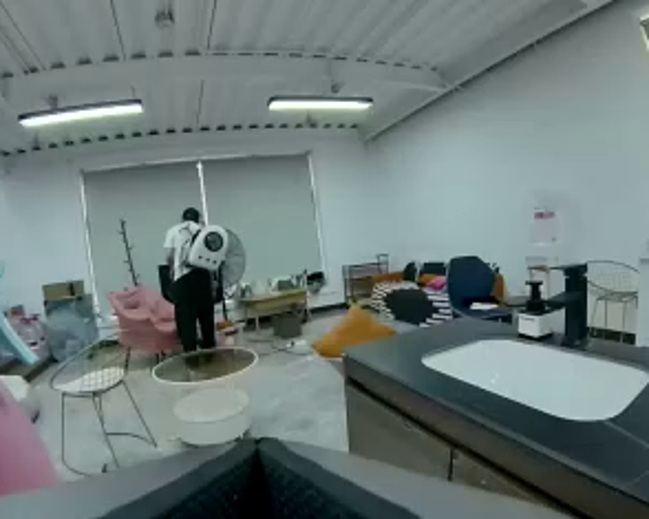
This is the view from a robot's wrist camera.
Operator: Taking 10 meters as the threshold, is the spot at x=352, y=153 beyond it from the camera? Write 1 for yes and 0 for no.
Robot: 0
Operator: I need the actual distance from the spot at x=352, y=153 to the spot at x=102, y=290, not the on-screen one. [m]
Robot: Estimated: 4.58 meters.
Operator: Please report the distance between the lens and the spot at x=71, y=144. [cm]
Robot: Looks like 383 centimeters.
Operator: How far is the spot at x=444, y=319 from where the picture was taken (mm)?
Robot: 3619 millimeters or so.
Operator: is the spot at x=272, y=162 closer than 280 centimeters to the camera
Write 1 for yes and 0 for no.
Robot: 0
